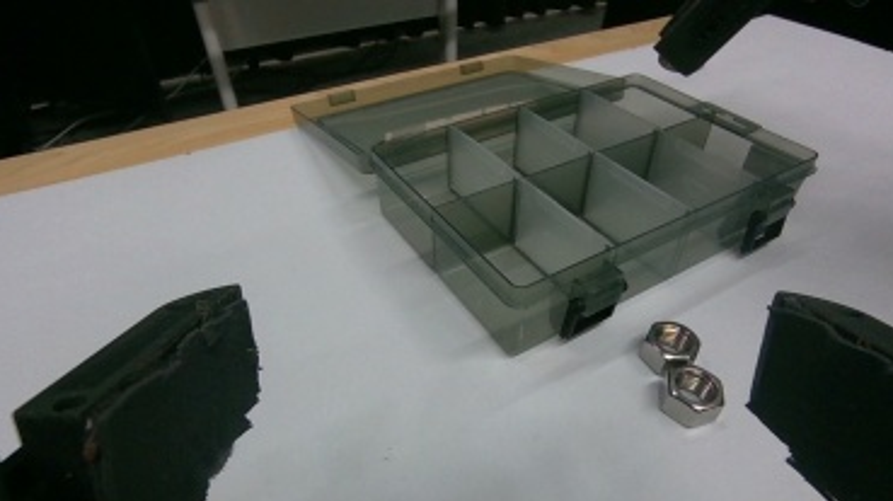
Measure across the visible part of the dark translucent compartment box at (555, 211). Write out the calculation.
True span ≈ 20.7 cm
Opposite edges: (415, 249), (801, 145)
Span in the image = √((801 - 415)² + (249 - 145)²) = 400 px
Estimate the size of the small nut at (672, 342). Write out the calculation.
True span ≈ 2.3 cm
Opposite edges: (657, 374), (682, 324)
Span in the image = √((682 - 657)² + (374 - 324)²) = 56 px
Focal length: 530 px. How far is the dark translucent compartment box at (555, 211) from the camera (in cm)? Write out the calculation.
Distance = focal length × true span / span in the image = 530 × 20.7 / 400 = 27.4 cm
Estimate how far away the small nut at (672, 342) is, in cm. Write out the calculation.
Distance = focal length × true span / span in the image = 530 × 2.3 / 56 = 21.8 cm
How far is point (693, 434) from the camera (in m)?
0.20
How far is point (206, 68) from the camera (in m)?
1.84
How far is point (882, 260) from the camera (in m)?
0.27
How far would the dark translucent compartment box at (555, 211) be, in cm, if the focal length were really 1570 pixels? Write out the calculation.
Distance = focal length × true span / span in the image = 1570 × 20.7 / 400 = 81.2 cm
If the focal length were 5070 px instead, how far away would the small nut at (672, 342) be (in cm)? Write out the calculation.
Distance = focal length × true span / span in the image = 5070 × 2.3 / 56 = 208.2 cm
